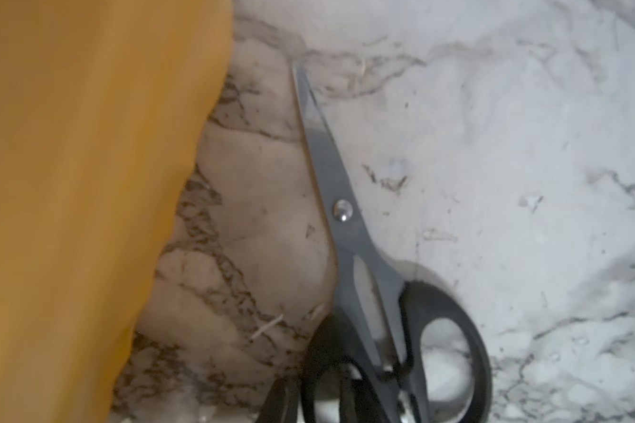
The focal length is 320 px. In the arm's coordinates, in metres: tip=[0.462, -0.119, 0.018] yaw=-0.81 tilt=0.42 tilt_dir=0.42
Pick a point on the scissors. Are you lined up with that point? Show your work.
Scissors: at (415, 303)
Where the gripper would land: (317, 392)
Offset right in the picture ≈ 0.030 m
Offset up in the picture ≈ 0.024 m
Picture right, in the arm's axes = (cos(yaw), sin(yaw)) = (cos(-0.81), sin(-0.81)) = (0.689, -0.724)
Picture up, in the arm's axes = (-sin(yaw), cos(yaw)) = (0.724, 0.689)
Move = offset right * picture right + offset up * picture up = 0.030 * (0.689, -0.724) + 0.024 * (0.724, 0.689) = (0.038, -0.005) m
Target = tip + move = (0.462, -0.119) + (0.038, -0.005) = (0.500, -0.124) m
Distance to move = sqrt(0.038^2 + (-0.005)^2) = 0.038 m
Lined up (within 0.02 m)? 0.038 >= 0.02, so no
